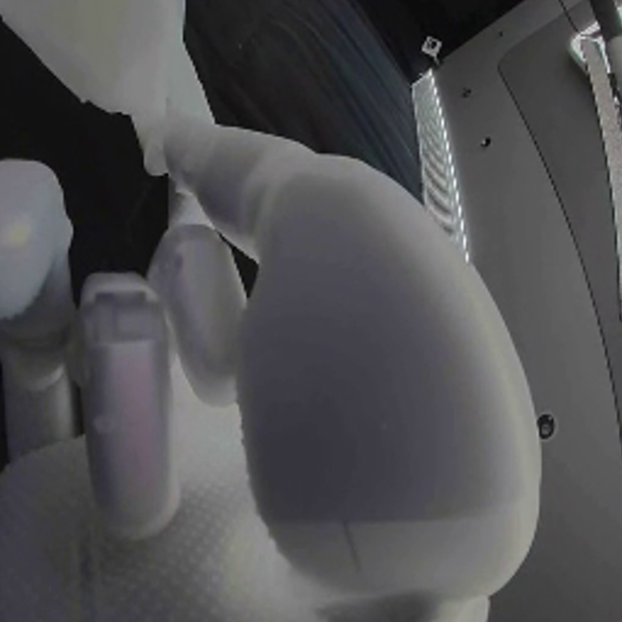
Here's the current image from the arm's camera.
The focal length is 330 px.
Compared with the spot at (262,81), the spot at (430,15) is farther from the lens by 1.39 m.
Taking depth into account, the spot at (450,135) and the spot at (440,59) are 0.99 m apart.
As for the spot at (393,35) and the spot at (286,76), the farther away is the spot at (393,35).
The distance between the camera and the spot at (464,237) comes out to 1.76 m.
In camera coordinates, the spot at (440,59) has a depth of 2.63 m.
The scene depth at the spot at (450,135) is 2.18 m.
